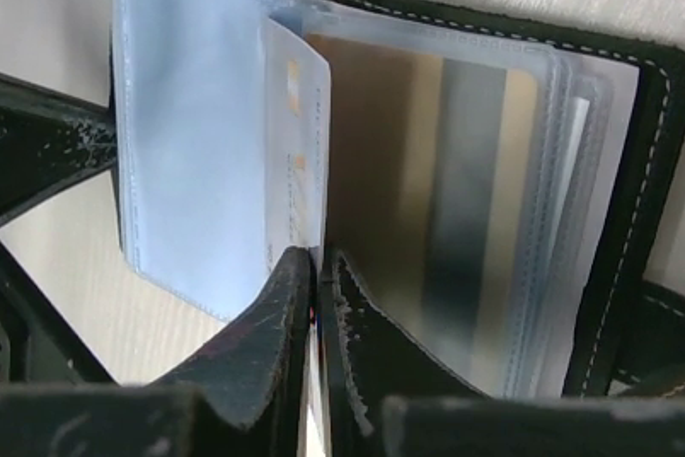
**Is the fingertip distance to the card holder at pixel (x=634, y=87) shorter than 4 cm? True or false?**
False

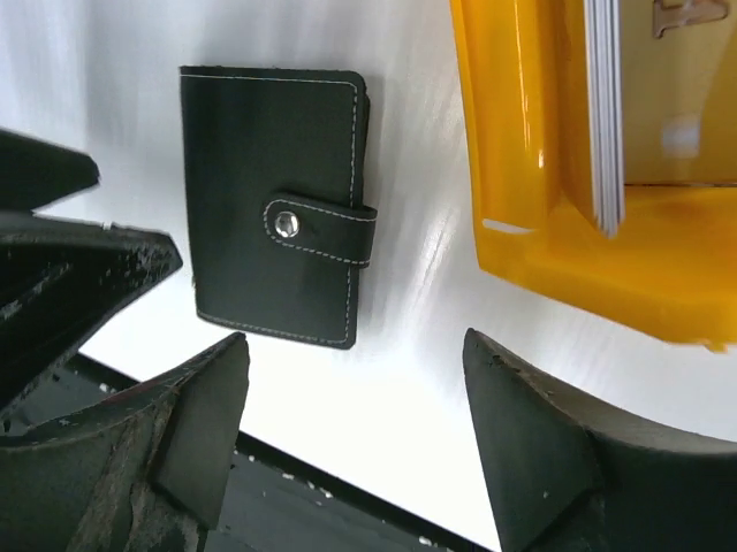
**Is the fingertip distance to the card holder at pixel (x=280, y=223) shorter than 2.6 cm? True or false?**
False

